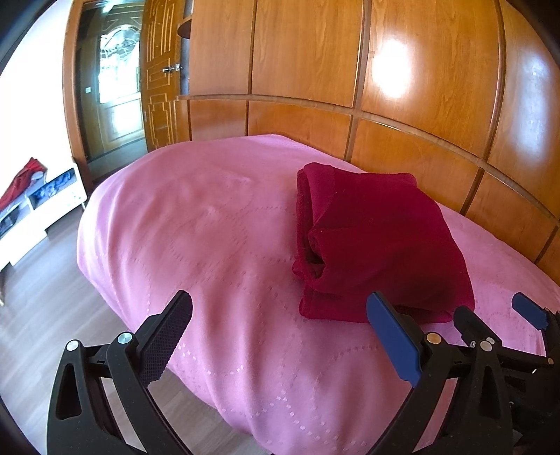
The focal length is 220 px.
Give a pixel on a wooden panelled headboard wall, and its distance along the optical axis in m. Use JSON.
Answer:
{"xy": [350, 88], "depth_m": 0.487}

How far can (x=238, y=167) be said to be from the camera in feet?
1.490

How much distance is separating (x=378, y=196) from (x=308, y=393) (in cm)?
23.5

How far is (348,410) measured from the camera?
0.132 m

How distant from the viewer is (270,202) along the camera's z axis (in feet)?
1.164

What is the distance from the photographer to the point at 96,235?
29.3 cm

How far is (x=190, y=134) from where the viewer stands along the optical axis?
978 millimetres

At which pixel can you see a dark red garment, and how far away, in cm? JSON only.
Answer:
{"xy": [378, 245], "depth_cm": 19.0}

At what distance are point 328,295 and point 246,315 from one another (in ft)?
0.266

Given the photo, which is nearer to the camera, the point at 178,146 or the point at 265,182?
the point at 265,182

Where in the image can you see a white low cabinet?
(44, 206)

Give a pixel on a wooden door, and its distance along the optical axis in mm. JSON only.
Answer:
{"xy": [160, 73], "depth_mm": 1304}

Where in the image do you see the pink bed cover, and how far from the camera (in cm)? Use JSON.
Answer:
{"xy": [210, 245], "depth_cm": 26.8}

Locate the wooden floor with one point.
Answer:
(53, 298)

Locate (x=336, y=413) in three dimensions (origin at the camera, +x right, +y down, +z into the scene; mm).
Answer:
(47, 151, 131)

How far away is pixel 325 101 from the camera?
1.807ft

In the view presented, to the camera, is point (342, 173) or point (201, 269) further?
point (342, 173)

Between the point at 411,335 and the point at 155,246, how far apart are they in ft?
0.972

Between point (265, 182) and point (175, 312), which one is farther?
point (265, 182)

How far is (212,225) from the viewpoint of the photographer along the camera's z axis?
0.297 metres

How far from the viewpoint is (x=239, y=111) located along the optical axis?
0.741m

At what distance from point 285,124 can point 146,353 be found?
2.410ft

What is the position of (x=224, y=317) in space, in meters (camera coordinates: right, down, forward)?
(-0.055, 0.082, 0.197)
